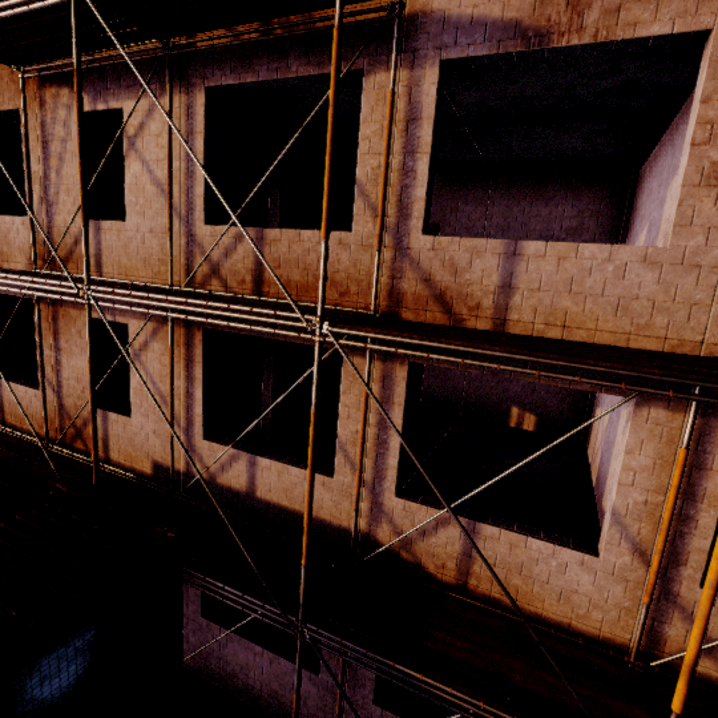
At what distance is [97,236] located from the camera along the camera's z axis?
28.7 feet

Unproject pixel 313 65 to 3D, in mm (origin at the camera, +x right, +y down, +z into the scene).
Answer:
(-663, -4292, 6248)

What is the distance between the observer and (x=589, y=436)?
12.1m

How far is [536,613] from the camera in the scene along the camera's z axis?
6.01m

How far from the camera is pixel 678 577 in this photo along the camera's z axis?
518 centimetres

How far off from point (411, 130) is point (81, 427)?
371 inches

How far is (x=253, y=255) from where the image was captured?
23.6 ft

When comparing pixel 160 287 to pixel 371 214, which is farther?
pixel 160 287

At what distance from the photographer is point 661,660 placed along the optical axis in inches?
206

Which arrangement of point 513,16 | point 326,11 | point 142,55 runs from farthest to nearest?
point 142,55, point 326,11, point 513,16

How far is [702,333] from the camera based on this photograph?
4.72m

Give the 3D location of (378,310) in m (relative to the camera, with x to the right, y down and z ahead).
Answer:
(0.30, -0.73, 6.37)

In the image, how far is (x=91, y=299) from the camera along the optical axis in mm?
6459

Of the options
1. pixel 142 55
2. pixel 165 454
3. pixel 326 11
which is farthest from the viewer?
pixel 165 454

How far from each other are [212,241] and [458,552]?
653 centimetres

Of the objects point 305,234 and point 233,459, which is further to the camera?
point 233,459

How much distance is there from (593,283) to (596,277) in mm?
83

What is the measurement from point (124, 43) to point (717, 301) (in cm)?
949

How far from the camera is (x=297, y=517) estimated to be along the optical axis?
300 inches

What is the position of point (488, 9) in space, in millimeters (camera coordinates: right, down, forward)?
(1594, -4276, 5165)

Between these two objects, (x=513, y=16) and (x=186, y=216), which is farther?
(x=186, y=216)

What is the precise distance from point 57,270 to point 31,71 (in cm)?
398

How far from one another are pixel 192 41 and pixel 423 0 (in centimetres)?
373
